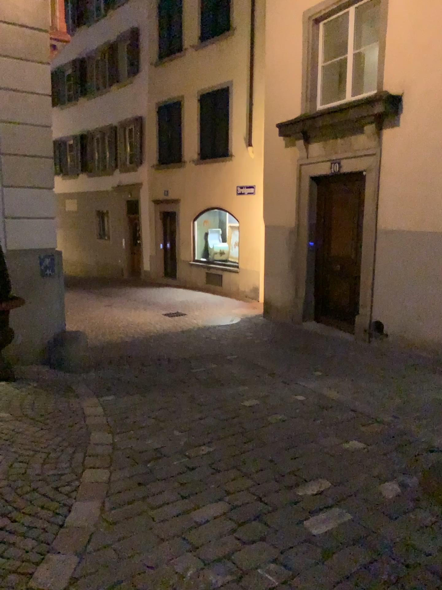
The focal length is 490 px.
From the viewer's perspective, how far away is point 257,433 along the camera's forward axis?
3553 millimetres

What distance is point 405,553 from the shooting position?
2150mm

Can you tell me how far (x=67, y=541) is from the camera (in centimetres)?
222

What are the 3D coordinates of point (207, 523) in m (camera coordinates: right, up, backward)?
(-0.06, -1.14, -2.39)

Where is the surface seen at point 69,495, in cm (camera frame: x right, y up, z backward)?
(-81, -111, -262)

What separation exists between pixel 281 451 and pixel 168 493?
2.86ft

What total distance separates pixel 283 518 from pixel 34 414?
7.26ft

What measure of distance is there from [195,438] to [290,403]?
106cm

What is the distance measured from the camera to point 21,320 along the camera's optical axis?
4.78 m

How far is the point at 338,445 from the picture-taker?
10.9 feet

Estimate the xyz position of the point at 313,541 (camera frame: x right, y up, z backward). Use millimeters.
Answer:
(425, -1155, -2232)

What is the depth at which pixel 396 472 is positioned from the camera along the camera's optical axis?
2.93 meters

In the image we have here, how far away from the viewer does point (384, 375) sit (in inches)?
195

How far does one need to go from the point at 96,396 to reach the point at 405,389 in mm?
2823

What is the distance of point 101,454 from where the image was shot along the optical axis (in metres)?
3.17

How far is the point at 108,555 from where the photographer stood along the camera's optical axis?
2.14m
